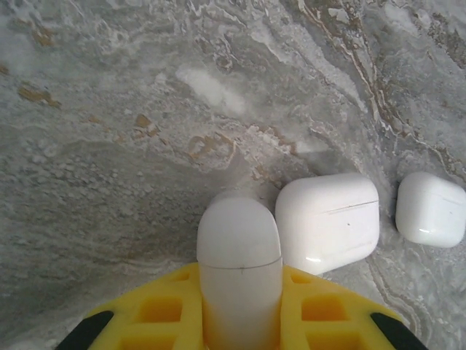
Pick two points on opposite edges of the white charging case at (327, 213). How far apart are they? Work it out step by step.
Real size ≈ 4.3 cm
Opposite edges: (323, 176), (334, 268)
Size in the image = √((334 - 323)² + (268 - 176)²) = 93 px
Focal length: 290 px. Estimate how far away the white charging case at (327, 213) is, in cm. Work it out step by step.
Depth = focal length · real size / size in the image = 290 · 4.3 / 93 = 13.4 cm
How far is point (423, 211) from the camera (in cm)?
16.8
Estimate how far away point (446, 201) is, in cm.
17.6
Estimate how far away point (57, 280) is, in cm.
9.3
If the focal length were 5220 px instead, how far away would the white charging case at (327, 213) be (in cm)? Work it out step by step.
Depth = focal length · real size / size in the image = 5220 · 4.3 / 93 = 241.4 cm
